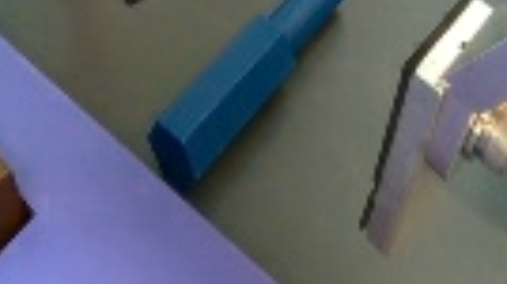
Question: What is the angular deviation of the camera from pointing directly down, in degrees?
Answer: 44

